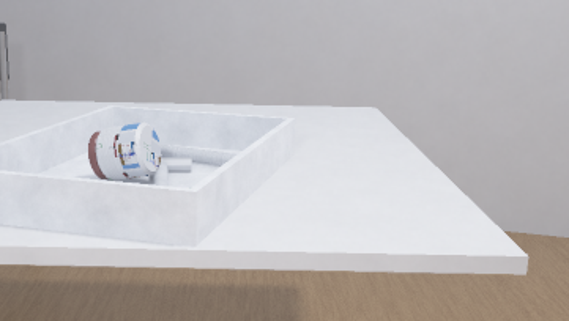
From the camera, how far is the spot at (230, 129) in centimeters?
Roughly 162 cm.
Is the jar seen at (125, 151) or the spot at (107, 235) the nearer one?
I'd say the spot at (107, 235).
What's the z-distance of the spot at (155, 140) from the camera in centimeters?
133 cm.
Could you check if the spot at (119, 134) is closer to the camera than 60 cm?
no
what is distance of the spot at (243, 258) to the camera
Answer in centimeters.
Estimated at 104 cm.
